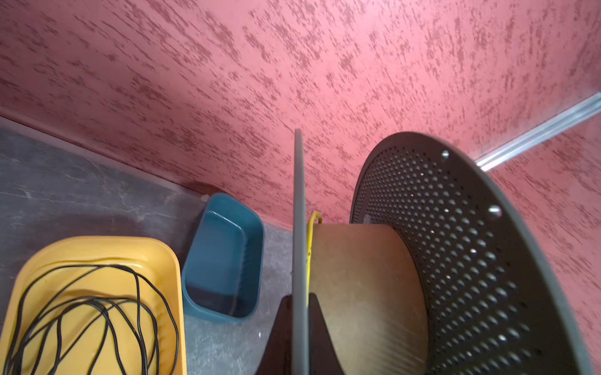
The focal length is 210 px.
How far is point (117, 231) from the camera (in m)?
0.36
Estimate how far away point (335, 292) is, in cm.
10.0
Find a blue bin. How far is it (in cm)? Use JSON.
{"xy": [224, 261], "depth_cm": 48.6}
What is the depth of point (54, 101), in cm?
33.4
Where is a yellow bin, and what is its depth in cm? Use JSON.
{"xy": [145, 254], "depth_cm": 34.2}
